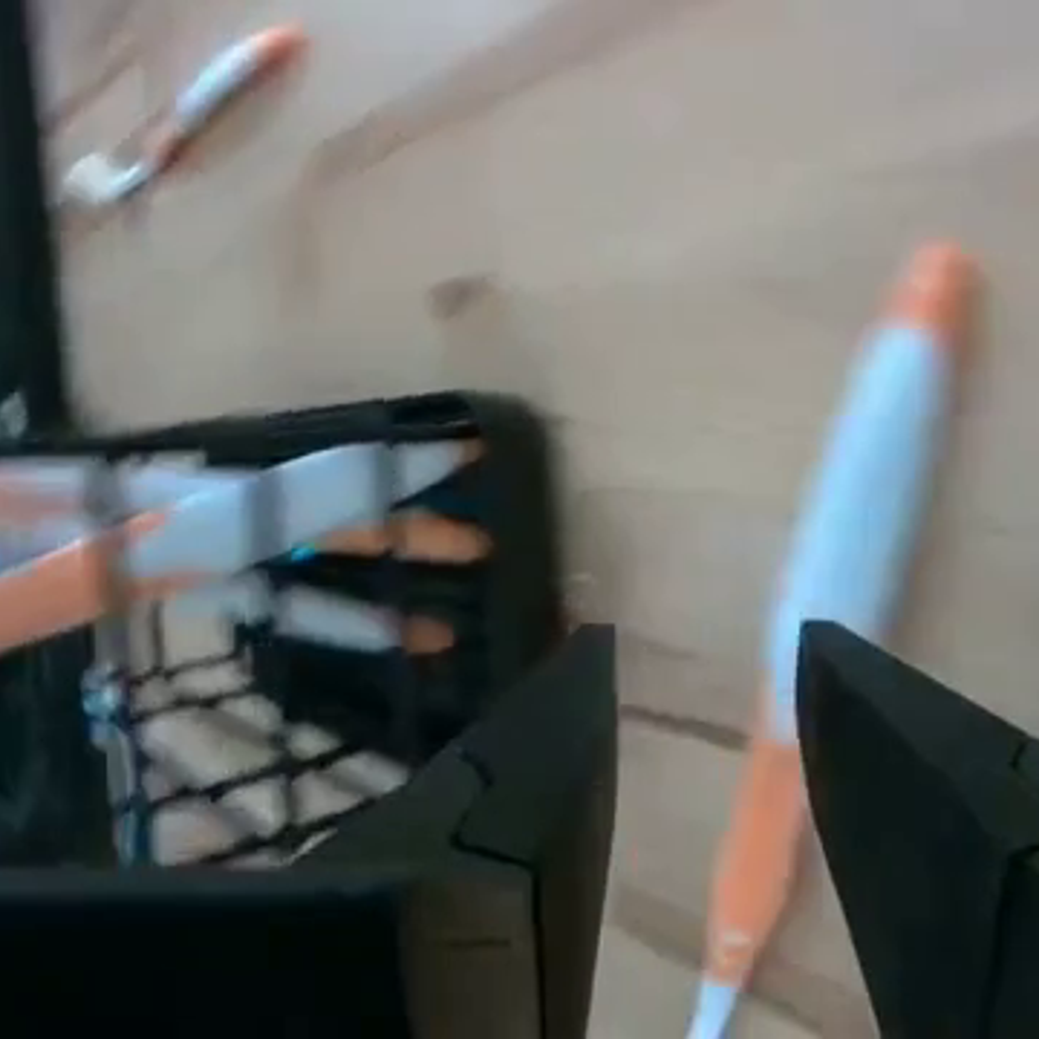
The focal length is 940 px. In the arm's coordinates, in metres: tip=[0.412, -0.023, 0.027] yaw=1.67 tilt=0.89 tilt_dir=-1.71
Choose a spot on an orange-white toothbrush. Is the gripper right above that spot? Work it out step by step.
Orange-white toothbrush: pixel (838, 590)
Going straight down, the gripper lands at: (896, 616)
Error right in the picture: about -0.008 m
Error up in the picture: about 0.003 m
Picture right, in the arm's axes = (cos(yaw), sin(yaw)) = (cos(1.67), sin(1.67)) = (-0.099, 0.995)
Picture up, in the arm's axes = (-sin(yaw), cos(yaw)) = (-0.995, -0.099)
Move = error right * picture right + error up * picture up = -0.008 * (-0.099, 0.995) + 0.003 * (-0.995, -0.099) = (-0.002, -0.008) m
Target = tip + move = (0.412, -0.023) + (-0.002, -0.008) = (0.410, -0.031) m
Length of the move = sqrt((-0.002)^2 + (-0.008)^2) = 0.008 m
Lined up (within 0.02 m)? 0.008 < 0.02, so yes
